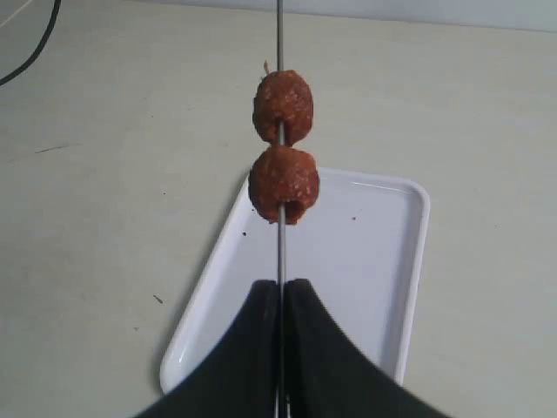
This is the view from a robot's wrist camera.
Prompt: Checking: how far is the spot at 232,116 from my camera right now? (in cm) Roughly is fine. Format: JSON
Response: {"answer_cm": 55}

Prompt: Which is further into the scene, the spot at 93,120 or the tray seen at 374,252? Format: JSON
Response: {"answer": "spot at 93,120"}

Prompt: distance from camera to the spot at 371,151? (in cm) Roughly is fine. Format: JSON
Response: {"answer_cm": 48}

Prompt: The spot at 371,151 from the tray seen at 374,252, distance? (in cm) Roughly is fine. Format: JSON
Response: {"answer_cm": 13}

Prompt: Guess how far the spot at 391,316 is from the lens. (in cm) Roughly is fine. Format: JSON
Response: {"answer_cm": 36}

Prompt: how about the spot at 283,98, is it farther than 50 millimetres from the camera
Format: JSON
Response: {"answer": true}

